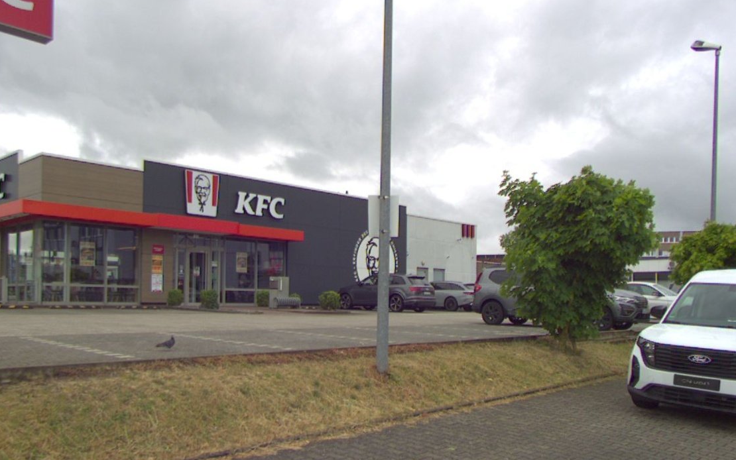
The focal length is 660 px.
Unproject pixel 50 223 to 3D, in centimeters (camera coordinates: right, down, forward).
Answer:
(-1203, -31, 2384)

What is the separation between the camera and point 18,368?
5284 mm

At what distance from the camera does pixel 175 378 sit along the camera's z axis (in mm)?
6146

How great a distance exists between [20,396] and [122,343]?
3572mm

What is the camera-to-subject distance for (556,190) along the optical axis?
12.0m

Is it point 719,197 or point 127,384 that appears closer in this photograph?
point 127,384

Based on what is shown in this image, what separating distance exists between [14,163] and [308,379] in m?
21.5

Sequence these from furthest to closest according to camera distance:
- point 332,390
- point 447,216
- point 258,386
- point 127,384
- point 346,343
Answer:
point 447,216 > point 346,343 > point 332,390 > point 258,386 > point 127,384

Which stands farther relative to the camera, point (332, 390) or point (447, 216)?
point (447, 216)

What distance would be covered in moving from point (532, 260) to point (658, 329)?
321 centimetres

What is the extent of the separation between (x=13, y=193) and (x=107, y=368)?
21.3m

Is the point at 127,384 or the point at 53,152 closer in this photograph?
the point at 127,384

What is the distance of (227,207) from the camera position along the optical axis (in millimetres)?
28386

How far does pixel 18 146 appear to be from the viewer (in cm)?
2376

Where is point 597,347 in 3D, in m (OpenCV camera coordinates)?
(4.25, 2.15, 12.87)

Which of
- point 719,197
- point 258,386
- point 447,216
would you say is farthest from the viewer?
point 447,216

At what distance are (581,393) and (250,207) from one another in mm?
21825

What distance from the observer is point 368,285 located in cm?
3037

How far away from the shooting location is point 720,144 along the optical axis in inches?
743

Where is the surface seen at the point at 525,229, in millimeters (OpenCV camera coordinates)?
(2664, 11, 11772)

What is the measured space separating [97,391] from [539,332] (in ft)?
36.0

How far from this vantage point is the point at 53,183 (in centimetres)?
2253

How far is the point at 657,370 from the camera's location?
7.96 meters
